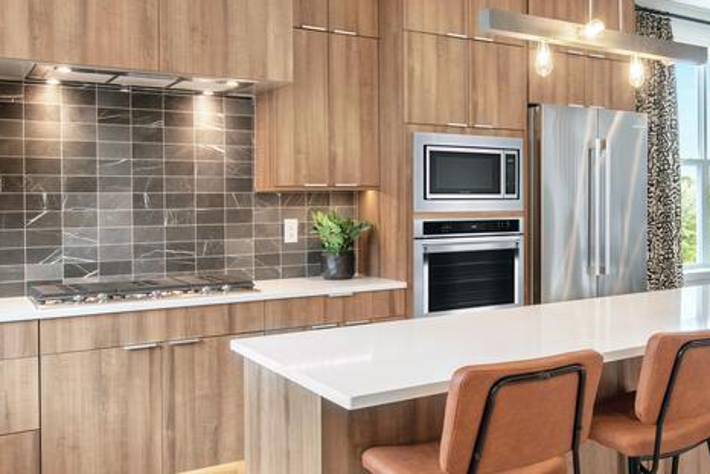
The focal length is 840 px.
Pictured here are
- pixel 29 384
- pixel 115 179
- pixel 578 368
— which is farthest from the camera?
pixel 115 179

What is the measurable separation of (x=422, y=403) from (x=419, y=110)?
7.96 feet

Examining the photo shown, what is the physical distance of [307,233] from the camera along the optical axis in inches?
188

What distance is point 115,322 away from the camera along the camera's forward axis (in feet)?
12.3

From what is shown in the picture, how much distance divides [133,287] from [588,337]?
2341 mm

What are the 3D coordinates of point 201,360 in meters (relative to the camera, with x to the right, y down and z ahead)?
(-0.64, 0.55, 3.91)

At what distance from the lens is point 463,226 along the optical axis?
4525 mm

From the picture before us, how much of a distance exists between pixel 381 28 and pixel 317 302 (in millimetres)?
1530

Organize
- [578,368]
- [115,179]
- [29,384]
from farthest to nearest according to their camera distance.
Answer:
[115,179], [29,384], [578,368]

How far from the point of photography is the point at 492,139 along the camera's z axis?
4628 mm

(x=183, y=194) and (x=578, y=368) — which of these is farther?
(x=183, y=194)

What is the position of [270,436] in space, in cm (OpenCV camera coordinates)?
(-22, 57, 245)

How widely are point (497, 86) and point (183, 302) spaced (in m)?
2.04

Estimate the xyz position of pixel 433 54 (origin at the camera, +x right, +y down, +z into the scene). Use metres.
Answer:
(0.43, -0.95, 4.46)

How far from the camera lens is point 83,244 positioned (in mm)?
4279

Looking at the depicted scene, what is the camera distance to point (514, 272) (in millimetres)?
4667

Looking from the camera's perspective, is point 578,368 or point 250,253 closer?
point 578,368

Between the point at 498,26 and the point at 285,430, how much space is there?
1.47 meters

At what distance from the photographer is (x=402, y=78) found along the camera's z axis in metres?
4.40

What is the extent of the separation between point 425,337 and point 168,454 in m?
1.74

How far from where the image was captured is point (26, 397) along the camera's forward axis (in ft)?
11.8

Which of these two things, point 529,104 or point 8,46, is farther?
point 529,104

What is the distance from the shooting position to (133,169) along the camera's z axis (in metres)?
4.39
